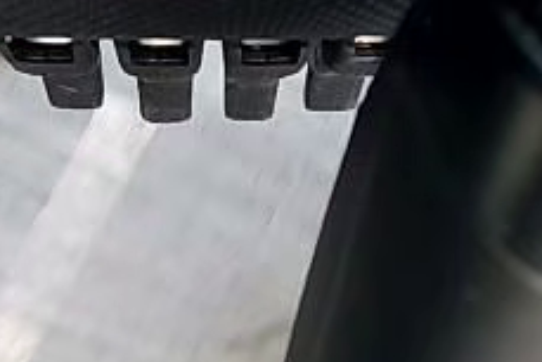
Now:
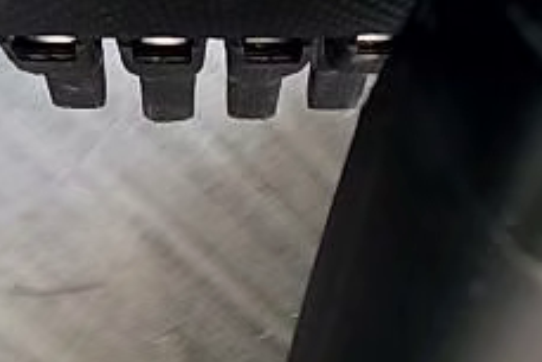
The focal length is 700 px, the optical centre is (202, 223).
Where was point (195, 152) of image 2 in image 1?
hidden
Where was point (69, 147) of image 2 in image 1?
[249, 237]
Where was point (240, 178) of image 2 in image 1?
hidden
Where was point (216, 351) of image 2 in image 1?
out of view
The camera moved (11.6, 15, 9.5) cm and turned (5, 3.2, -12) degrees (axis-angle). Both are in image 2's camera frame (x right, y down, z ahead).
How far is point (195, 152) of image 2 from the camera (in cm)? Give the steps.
In image 1: hidden, so can't triangulate
Estimated depth ≈ 66.1 cm
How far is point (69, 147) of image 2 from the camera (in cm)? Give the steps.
In image 1: (249, 237)
Lens distortion: small
Corrected for the turn = (249, 237) rotated by (-5, -3.2, 12) degrees = (200, 303)
Parallax in y = 303 - 147 = 156 px
Pixels from centre = 303 - 223 = 80 px
Depth = (focal length × move down - pixels from centre × move ahead) / parallax = (700 × 15 - 80 × 9.5) / 156 = (10500 - 760) / 156 = 9740 / 156 = 62.4 cm
